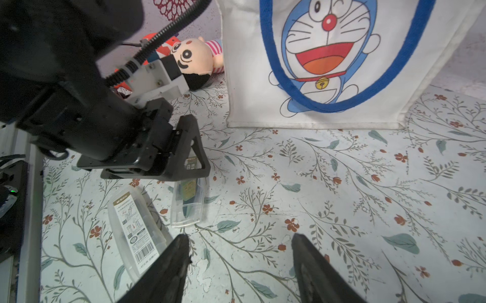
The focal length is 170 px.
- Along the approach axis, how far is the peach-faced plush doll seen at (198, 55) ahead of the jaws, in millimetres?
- Still 373 mm.
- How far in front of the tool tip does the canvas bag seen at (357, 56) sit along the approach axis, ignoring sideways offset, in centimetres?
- Approx. 21 cm.
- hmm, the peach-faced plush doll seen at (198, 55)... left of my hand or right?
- I'm going with left.
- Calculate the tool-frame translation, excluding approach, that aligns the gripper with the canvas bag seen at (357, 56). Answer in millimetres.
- It's 164 mm to the right and 90 mm up in the gripper's frame.
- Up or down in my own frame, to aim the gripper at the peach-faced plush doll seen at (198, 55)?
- Go up.
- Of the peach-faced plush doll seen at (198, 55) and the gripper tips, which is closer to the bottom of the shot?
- The gripper tips are nearer the bottom of the shot than the peach-faced plush doll seen at (198, 55).
